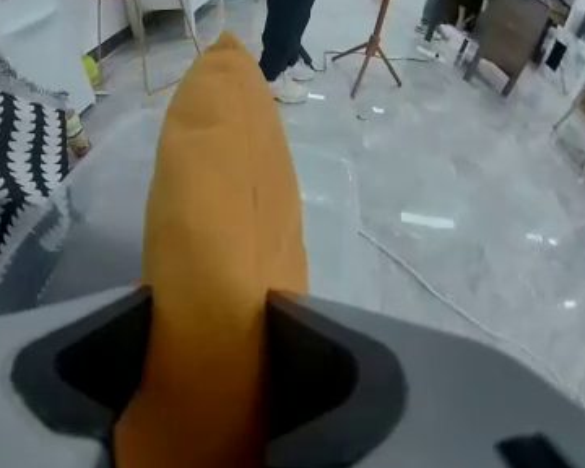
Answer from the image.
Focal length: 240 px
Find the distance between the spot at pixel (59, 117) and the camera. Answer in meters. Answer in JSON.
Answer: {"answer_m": 0.267}
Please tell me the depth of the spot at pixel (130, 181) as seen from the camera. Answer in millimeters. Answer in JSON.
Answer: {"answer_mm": 415}
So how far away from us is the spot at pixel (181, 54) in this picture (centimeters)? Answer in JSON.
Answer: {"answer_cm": 102.1}
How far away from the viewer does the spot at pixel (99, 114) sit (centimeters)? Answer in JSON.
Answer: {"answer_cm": 70.2}
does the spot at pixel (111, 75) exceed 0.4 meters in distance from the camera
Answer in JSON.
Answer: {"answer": true}
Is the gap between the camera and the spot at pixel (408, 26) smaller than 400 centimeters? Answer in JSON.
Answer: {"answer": true}
